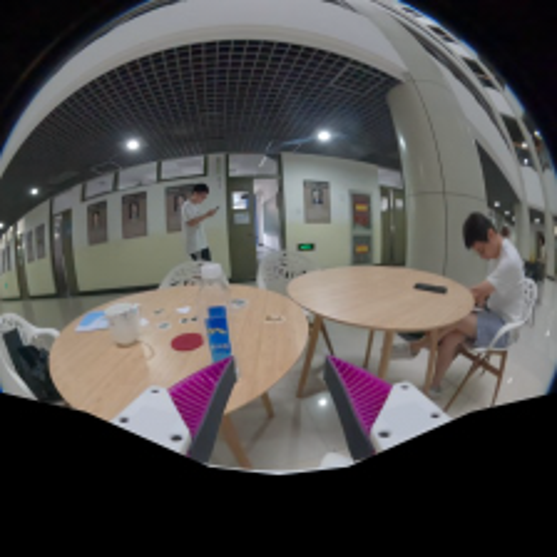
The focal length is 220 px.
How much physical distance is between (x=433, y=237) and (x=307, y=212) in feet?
9.743

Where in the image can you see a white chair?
[31, 324]

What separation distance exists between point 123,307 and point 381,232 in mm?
5283

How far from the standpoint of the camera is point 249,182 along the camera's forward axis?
3869 mm

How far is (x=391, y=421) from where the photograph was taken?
66 mm

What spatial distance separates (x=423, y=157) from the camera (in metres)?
1.369

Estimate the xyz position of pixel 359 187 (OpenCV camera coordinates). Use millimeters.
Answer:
(1802, -2014, 4355)

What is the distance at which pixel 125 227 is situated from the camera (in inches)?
133.46

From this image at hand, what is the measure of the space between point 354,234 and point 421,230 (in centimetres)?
296.8

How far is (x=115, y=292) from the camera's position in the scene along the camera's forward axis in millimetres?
3578

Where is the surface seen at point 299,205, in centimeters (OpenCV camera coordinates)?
(41.2, -143.8, 415.0)

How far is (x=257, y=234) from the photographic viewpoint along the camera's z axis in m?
4.228

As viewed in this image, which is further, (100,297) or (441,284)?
(100,297)

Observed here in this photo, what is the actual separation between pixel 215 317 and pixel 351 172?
4882mm

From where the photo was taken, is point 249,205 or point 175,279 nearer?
point 175,279

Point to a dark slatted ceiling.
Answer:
(200,88)

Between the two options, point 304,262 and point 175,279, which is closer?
point 175,279

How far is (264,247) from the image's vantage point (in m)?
4.328

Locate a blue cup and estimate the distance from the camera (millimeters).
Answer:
(217, 329), 332 millimeters

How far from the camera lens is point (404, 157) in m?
1.651
